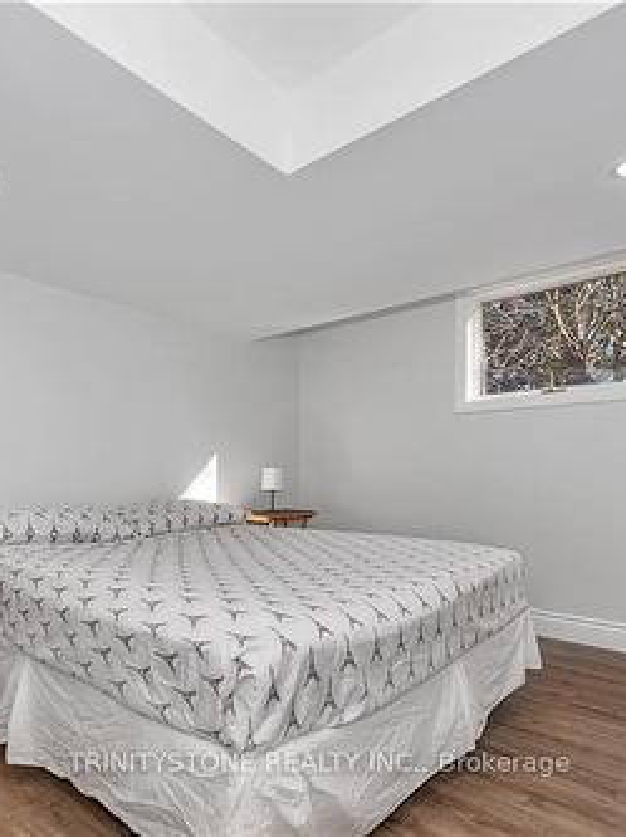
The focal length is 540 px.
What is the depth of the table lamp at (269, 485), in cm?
448.4
